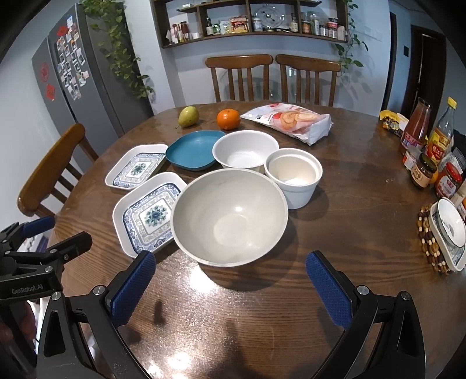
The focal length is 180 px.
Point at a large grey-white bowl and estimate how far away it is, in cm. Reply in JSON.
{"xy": [229, 215], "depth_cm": 26.2}
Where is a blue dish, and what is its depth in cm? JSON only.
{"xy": [193, 150], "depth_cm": 39.4}
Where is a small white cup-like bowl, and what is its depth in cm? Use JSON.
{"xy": [294, 176], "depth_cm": 28.7}
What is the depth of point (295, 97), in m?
1.066
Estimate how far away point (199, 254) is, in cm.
19.5
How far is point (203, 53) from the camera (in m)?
1.025
